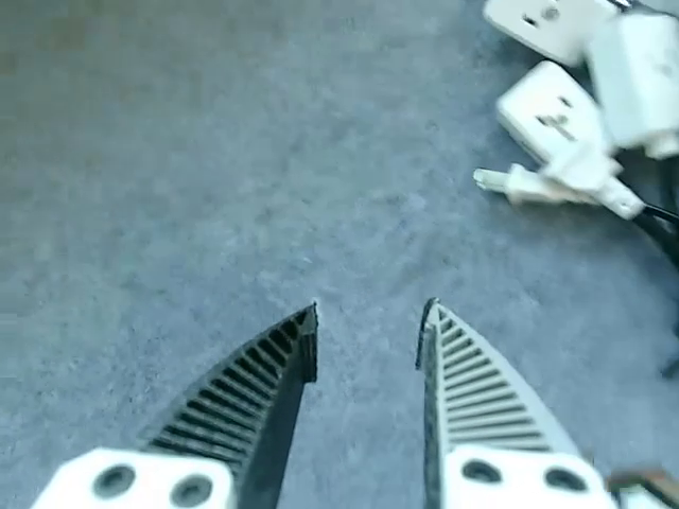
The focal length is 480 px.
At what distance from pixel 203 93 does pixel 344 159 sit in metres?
0.100

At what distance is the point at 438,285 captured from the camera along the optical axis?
232 mm

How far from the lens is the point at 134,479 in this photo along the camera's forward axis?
7.3 centimetres

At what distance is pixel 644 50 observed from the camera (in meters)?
0.184

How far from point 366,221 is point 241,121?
95 mm

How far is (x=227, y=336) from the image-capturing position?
0.272 m

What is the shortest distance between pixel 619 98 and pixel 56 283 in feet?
1.091

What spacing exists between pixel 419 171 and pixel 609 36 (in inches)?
3.69

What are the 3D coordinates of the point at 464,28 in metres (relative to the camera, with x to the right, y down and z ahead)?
(0.060, -0.110, 0.231)

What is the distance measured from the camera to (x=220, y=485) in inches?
2.82

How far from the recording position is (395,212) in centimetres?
24.0

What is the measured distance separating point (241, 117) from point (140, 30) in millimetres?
100

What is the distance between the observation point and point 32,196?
1.078 ft

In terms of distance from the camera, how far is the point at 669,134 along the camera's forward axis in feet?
0.595

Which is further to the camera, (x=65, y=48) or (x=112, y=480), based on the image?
(x=65, y=48)

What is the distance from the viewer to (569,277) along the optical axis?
0.213 metres

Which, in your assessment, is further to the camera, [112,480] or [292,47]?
[292,47]

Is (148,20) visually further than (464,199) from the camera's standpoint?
Yes

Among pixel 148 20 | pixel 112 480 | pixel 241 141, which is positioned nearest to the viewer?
pixel 112 480

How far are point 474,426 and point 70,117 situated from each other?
334mm

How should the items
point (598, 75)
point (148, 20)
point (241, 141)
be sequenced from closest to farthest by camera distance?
point (598, 75) → point (241, 141) → point (148, 20)

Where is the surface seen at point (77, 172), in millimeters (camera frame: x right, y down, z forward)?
(-171, -55, 315)

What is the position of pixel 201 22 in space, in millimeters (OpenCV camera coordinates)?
(-82, -140, 288)
